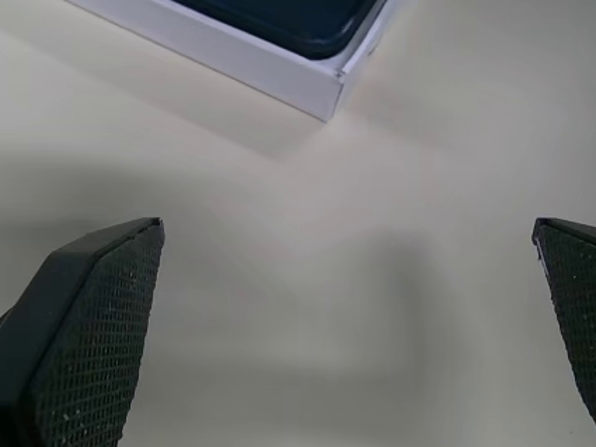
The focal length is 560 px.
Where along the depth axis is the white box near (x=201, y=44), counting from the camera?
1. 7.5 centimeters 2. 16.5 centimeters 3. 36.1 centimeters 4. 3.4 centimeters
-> 2. 16.5 centimeters
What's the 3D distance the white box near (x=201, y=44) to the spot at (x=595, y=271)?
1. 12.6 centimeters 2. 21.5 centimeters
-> 1. 12.6 centimeters
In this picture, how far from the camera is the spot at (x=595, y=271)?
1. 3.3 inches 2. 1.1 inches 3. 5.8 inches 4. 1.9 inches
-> 1. 3.3 inches
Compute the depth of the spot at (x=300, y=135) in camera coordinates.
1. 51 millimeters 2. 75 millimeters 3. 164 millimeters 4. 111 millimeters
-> 3. 164 millimeters
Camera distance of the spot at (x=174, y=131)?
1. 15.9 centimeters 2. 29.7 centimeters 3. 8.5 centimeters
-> 1. 15.9 centimeters
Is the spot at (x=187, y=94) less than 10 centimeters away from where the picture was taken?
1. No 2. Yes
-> 1. No
